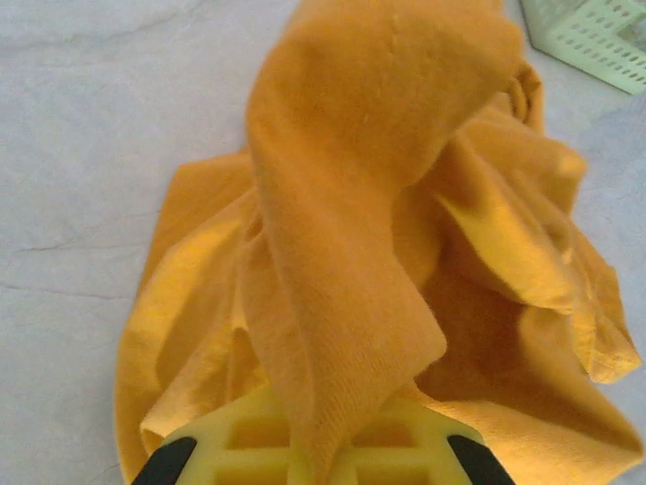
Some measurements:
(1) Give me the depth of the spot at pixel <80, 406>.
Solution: Approximately 6.3 inches.
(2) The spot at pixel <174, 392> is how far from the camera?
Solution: Approximately 5.5 inches.
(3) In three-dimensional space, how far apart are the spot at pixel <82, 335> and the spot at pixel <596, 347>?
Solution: Approximately 12.1 inches.
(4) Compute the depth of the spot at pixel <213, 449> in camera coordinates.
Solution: Approximately 2.4 inches.
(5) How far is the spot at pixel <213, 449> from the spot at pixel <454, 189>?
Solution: Approximately 4.4 inches.
